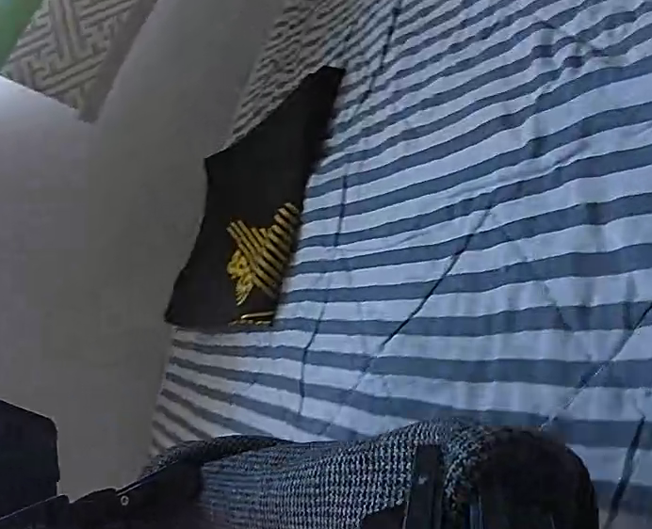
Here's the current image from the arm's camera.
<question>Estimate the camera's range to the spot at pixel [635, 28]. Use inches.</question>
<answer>~8.2 inches</answer>
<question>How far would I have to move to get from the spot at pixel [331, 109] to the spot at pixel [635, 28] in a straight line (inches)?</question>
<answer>~11.1 inches</answer>
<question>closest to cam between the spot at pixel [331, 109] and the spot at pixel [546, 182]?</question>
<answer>The spot at pixel [546, 182]</answer>
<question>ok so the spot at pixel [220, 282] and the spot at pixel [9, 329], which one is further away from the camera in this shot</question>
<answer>The spot at pixel [9, 329]</answer>
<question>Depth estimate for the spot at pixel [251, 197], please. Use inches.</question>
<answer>~20.4 inches</answer>
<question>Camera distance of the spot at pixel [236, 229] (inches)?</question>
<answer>~21.0 inches</answer>
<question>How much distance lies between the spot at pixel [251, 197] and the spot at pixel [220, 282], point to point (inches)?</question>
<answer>~3.2 inches</answer>
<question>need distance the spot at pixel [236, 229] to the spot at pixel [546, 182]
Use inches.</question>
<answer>~13.8 inches</answer>
